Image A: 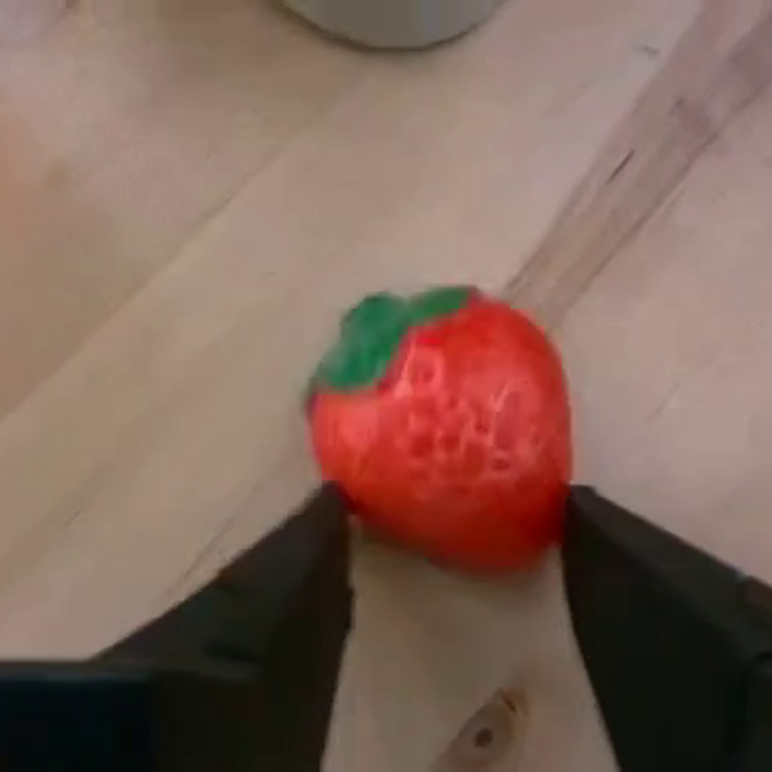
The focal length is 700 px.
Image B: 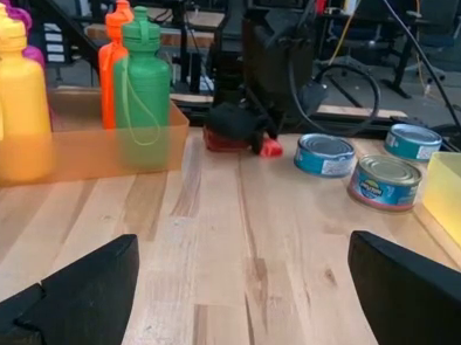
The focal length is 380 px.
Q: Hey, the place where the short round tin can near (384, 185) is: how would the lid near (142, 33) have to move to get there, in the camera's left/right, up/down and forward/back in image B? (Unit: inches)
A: 11.5 inches to the right, 7.1 inches down and 0.4 inches forward.
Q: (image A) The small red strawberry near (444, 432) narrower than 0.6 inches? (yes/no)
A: No.
